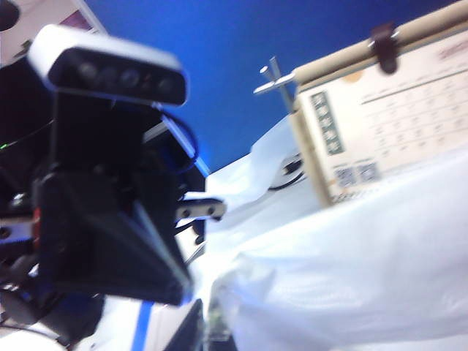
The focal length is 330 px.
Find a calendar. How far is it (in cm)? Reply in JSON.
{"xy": [376, 123], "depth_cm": 28.9}
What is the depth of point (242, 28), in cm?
45.2
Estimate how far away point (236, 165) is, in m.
0.550
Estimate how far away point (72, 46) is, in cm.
15.0
